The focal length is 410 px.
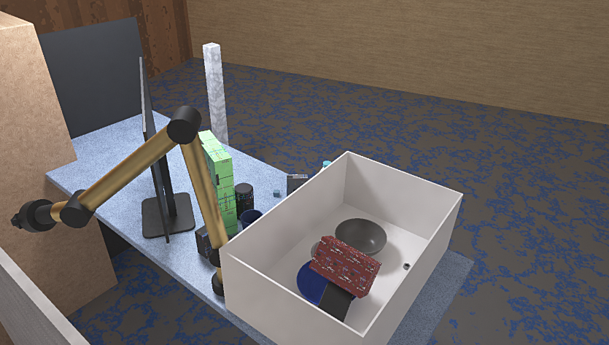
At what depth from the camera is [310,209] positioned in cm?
131.7

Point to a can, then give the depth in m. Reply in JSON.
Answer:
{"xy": [243, 198], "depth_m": 1.360}

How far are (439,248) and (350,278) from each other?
0.308m

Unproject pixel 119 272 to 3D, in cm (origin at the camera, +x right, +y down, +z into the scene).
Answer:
(-98.7, 53.5, 219.8)

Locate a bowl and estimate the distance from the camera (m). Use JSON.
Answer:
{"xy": [362, 235], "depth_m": 1.353}

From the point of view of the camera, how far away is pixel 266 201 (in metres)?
1.514

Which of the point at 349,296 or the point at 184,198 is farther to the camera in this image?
the point at 184,198

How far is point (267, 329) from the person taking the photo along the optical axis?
1.026 metres

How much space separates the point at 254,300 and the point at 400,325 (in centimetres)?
39.6

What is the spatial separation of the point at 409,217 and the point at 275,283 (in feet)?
2.038

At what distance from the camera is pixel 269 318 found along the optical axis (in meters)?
0.994

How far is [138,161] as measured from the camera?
889mm

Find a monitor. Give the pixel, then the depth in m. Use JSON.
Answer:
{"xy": [149, 206], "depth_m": 1.456}

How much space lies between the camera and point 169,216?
1.408 meters

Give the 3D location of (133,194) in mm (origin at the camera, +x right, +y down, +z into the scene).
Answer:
(-638, 82, 1530)

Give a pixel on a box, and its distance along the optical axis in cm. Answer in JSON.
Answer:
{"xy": [345, 266], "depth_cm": 107.8}

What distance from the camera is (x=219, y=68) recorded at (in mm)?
2092

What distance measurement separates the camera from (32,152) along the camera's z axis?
61.58 inches

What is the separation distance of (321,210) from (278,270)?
263 millimetres

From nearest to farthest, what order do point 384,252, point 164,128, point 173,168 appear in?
1. point 164,128
2. point 384,252
3. point 173,168

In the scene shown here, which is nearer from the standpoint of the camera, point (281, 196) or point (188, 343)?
point (281, 196)
